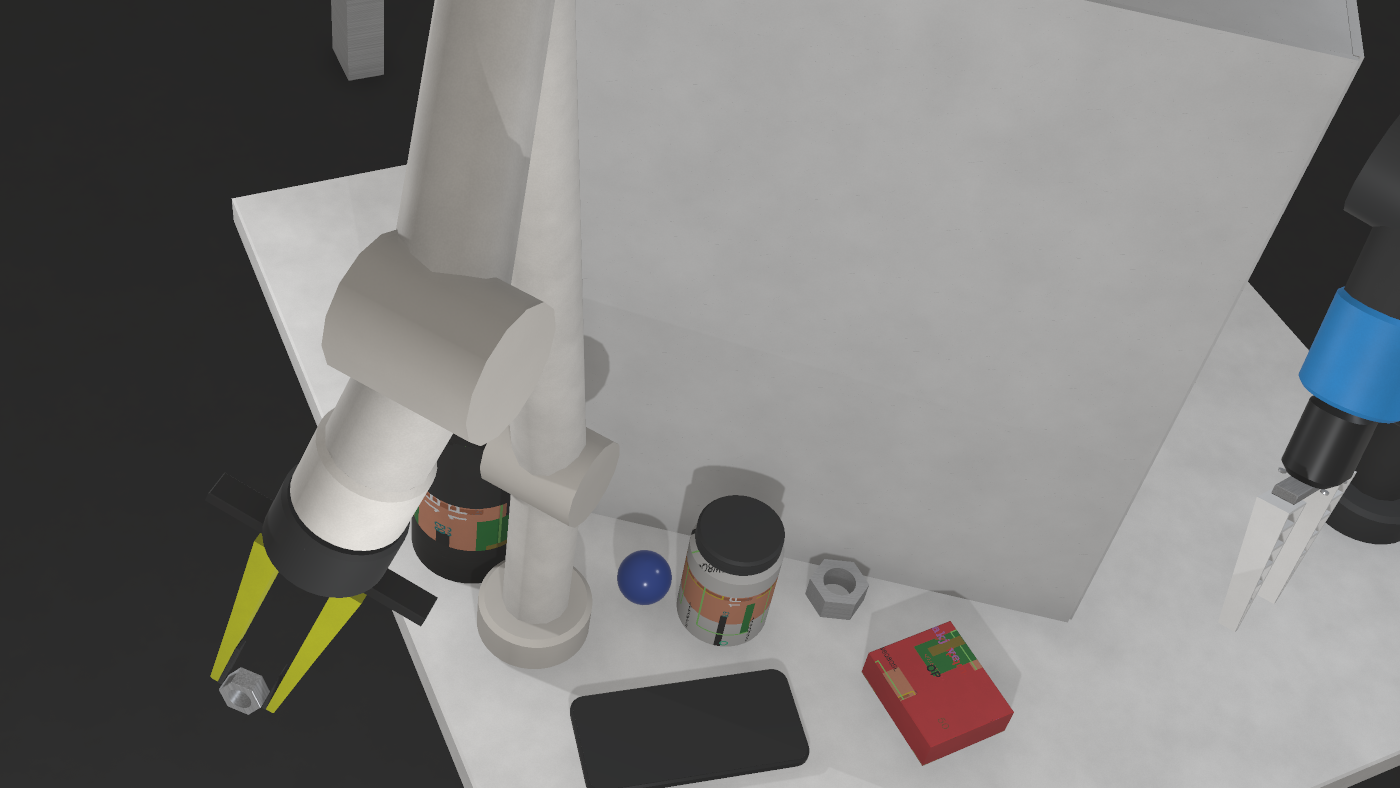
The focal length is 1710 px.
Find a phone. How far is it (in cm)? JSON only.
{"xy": [689, 731], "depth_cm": 117.4}
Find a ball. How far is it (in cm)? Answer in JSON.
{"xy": [644, 577], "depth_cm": 122.0}
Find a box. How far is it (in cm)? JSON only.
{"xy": [936, 692], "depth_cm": 119.9}
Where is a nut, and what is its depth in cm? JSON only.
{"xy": [244, 691], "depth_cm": 82.0}
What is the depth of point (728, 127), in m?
1.007
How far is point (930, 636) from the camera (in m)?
1.230
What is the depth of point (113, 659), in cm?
199.9
